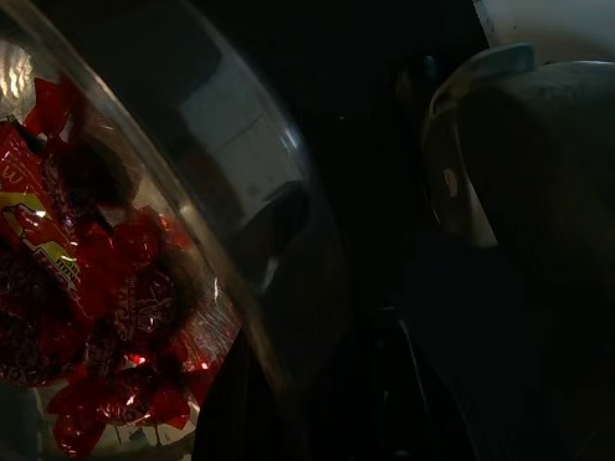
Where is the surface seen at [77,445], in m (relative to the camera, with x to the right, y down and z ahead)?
(-0.090, 0.084, 0.185)

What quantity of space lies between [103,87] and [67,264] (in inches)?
4.93

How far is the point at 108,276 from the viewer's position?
183mm

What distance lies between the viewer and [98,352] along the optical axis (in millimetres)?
190

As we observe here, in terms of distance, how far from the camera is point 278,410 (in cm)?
7.1

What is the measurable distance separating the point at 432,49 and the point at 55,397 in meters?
0.58

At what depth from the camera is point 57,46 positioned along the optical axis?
0.06m

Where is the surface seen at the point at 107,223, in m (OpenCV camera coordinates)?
(-0.074, -0.003, 0.180)

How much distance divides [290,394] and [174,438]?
0.431 ft

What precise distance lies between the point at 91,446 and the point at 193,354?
5.2cm

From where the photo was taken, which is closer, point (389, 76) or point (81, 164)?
point (81, 164)

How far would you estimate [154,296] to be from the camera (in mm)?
180

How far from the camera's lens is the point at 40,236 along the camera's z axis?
16.9 centimetres

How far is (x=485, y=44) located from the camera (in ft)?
2.04

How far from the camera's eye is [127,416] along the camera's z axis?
18.4cm

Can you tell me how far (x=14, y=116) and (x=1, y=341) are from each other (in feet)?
0.30

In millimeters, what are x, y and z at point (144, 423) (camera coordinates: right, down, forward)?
(-59, 70, 175)

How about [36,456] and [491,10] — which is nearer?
[36,456]

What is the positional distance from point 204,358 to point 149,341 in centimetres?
2.4

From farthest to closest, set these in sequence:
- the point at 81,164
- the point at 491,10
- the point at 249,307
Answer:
the point at 491,10
the point at 81,164
the point at 249,307

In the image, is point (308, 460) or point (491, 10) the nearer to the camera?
point (308, 460)

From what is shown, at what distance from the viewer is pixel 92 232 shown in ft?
0.58

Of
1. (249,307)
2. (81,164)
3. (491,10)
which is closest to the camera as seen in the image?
(249,307)
